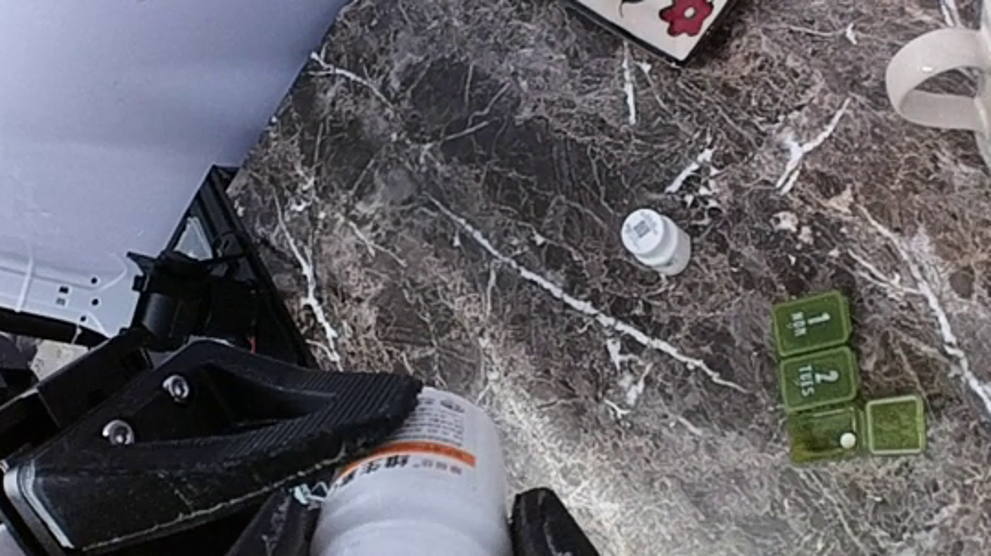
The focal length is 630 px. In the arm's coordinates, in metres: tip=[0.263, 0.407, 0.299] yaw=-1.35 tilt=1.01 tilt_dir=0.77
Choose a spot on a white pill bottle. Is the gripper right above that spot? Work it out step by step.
White pill bottle: at (411, 542)
Where the gripper would land: (410, 518)
Error right in the image ~ 0.012 m
Error up in the image ~ -0.001 m
Image right, in the arm's axes = (cos(yaw), sin(yaw)) = (cos(-1.35), sin(-1.35)) = (0.219, -0.976)
Image up, in the arm's axes = (-sin(yaw), cos(yaw)) = (0.976, 0.219)
Move = error right * image right + error up * image up = 0.012 * (0.219, -0.976) + (-0.001) * (0.976, 0.219) = (0.002, -0.012) m
Goal = tip + move = (0.263, 0.407) + (0.002, -0.012) = (0.265, 0.395) m
Length of the move = sqrt(0.002**2 + (-0.012)**2) = 0.012 m
Lined up (within 0.02 m)? 0.012 < 0.02, so yes
